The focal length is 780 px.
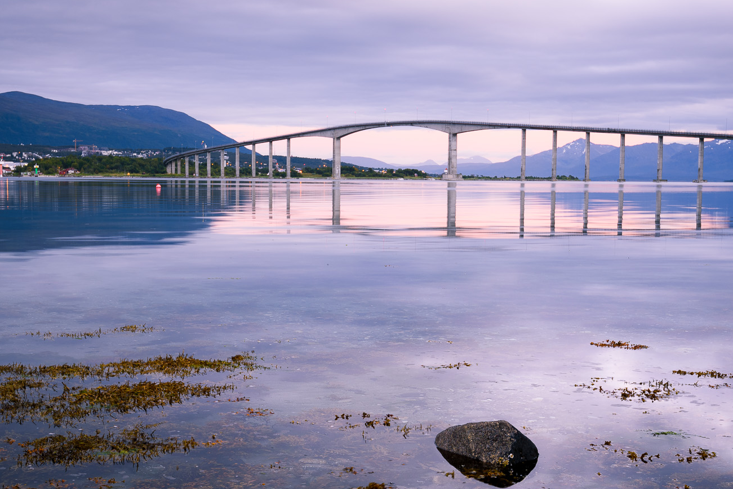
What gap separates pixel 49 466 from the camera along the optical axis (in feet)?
31.2

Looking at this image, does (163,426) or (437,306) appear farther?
(437,306)

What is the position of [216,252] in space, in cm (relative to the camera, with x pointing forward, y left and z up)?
(3599, 687, -41)

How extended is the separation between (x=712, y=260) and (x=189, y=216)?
4287 cm

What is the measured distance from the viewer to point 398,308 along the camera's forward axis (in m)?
21.0

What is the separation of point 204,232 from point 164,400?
1461 inches

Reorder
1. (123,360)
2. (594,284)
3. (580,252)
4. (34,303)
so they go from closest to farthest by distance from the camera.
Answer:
1. (123,360)
2. (34,303)
3. (594,284)
4. (580,252)

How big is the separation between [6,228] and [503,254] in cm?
3183

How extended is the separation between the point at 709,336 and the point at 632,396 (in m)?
6.15

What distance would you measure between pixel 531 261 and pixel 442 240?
11.1m

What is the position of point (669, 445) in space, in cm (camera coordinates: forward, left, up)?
(1044, -408, -272)

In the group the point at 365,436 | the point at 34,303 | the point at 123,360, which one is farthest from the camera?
the point at 34,303

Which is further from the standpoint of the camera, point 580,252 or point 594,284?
point 580,252

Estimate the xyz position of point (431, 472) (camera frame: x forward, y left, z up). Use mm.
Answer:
(9491, -804, -2805)

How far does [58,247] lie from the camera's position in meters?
37.4

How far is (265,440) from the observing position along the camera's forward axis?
1055cm

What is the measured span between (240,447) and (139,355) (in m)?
5.73

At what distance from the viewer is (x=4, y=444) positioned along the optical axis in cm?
1026

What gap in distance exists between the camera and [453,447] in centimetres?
1010

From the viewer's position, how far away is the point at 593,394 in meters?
12.8

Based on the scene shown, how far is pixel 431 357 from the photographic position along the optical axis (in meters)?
15.3

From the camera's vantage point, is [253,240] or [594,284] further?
[253,240]

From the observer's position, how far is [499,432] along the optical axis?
32.4ft
